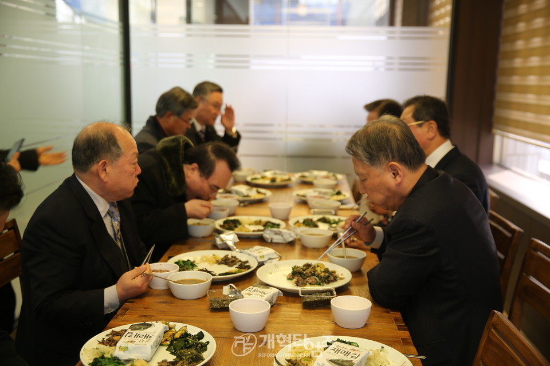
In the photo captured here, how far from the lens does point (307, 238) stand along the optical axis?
2439mm

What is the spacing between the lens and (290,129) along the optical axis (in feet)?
17.4

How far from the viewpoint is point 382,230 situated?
2473 millimetres

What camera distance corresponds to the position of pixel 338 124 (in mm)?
5273

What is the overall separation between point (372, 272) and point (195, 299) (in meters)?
0.62

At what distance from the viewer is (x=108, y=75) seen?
489 cm

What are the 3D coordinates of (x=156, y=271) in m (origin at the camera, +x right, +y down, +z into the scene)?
(-0.44, 0.33, 2.00)

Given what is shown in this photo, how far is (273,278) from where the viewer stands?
6.61 ft

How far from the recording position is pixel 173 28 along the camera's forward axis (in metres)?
5.20

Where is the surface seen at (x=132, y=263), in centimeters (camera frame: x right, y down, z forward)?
(-61, 34, 230)

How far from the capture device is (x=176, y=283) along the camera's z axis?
72.3 inches

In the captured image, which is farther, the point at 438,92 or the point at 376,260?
the point at 438,92

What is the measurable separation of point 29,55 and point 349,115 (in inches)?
116

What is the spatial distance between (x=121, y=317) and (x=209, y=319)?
277mm

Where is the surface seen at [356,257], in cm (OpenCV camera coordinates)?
(34, 31, 226)

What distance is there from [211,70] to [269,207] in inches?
101

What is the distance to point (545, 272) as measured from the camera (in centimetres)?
211

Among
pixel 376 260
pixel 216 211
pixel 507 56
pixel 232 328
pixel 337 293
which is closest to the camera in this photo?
pixel 232 328

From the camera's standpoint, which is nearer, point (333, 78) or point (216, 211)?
point (216, 211)

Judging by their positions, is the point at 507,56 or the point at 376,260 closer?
the point at 376,260

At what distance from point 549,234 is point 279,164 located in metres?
2.75

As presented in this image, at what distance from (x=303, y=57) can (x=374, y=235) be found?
10.3 ft

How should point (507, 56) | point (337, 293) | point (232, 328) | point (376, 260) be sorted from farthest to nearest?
point (507, 56)
point (376, 260)
point (337, 293)
point (232, 328)
